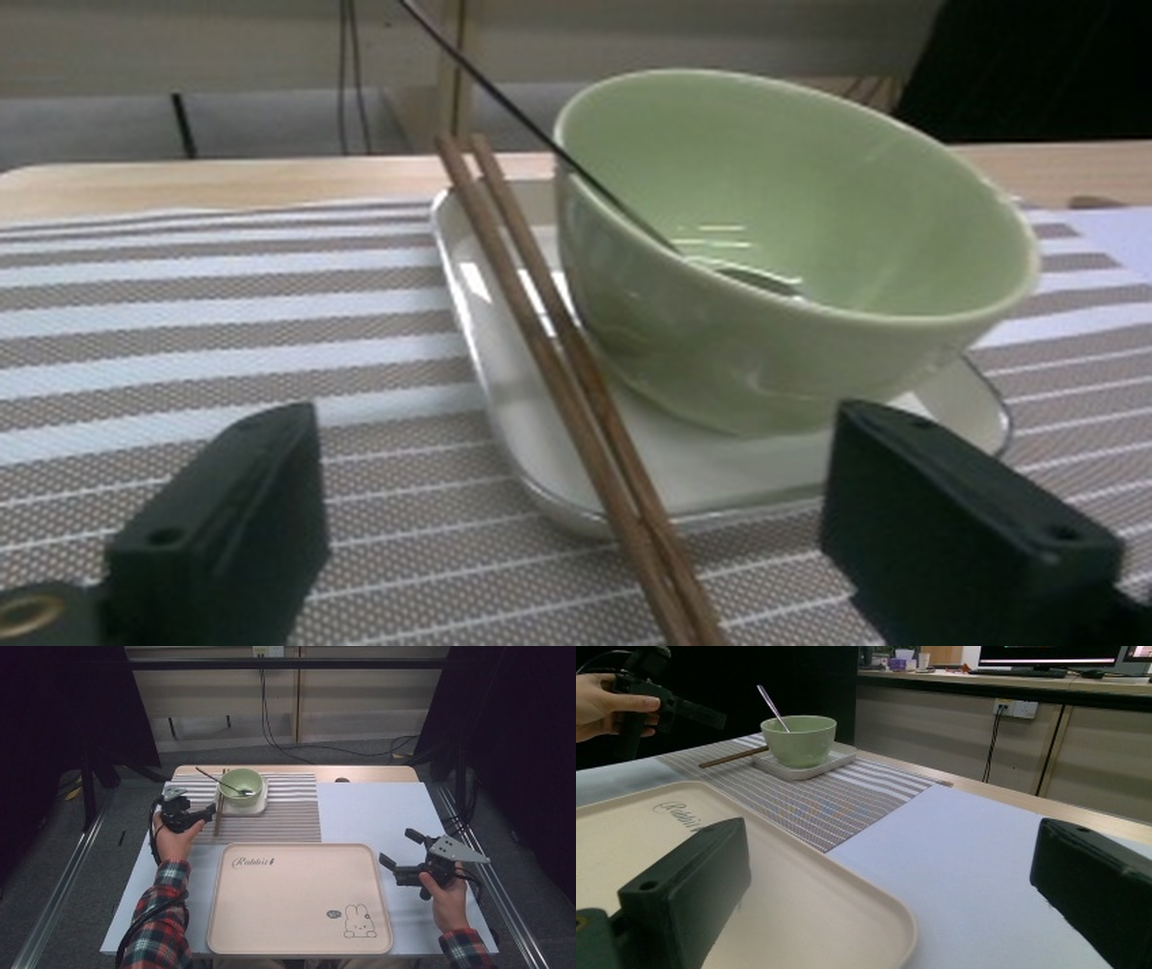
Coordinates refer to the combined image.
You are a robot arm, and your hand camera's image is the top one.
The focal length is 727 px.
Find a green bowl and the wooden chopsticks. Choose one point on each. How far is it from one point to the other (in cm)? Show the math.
Green bowl: pixel (798, 234), depth ≈ 23.8 cm
Wooden chopsticks: pixel (599, 433), depth ≈ 18.1 cm
Offset across the image ≈ 9.7 cm
Depth offset = 23.8 - 18.1 = 5.7 cm
Straight-line distance = √(offset across the image² + depth offset²) = √(9.7² + 5.7²) = 11.3 cm
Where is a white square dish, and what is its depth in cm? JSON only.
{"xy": [729, 478], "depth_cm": 19.3}
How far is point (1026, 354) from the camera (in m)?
0.26
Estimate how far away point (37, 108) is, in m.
1.55
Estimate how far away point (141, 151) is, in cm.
147.8
